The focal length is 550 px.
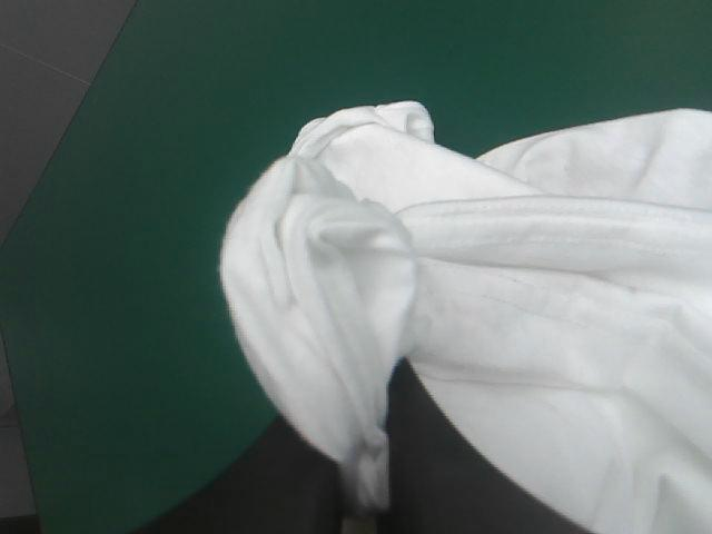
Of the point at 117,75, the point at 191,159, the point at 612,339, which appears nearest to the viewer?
the point at 612,339

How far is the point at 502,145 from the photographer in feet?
0.792

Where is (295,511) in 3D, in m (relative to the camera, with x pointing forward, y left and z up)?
(0.063, 0.007, -0.031)

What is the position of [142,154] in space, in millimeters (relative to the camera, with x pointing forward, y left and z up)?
(446, 171, 70)

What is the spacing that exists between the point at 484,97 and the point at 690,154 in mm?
94

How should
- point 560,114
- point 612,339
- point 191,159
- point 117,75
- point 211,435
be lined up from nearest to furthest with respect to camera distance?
1. point 612,339
2. point 560,114
3. point 211,435
4. point 191,159
5. point 117,75

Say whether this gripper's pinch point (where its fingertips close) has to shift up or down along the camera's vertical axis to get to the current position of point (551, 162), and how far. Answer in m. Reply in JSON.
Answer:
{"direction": "up", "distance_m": 0.064}

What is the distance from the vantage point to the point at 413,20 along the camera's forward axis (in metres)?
0.299

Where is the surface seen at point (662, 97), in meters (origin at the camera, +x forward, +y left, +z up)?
(0.212, -0.117, 0.055)

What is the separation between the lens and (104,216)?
46.1cm

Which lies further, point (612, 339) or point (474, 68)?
point (474, 68)

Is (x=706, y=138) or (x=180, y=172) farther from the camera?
(x=180, y=172)

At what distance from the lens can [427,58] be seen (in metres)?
0.287

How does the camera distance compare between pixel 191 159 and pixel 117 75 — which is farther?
pixel 117 75

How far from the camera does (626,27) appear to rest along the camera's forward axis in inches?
8.87

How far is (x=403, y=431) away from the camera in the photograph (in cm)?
8.4

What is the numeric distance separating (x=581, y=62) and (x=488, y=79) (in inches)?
1.64

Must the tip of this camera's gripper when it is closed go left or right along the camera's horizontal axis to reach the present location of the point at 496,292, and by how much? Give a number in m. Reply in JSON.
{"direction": "right", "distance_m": 0.050}

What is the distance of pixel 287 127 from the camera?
0.344 metres

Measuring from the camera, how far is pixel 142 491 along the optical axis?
13.52 inches

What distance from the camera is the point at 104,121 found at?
1.650 ft

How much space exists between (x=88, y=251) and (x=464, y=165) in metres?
0.360

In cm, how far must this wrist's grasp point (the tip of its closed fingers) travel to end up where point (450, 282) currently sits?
9.0

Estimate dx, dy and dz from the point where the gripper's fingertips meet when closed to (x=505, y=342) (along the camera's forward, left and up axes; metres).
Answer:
(0.071, -0.051, -0.003)

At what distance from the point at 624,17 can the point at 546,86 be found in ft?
0.127

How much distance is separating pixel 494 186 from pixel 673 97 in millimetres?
73

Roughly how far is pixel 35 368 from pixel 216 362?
23.9 cm
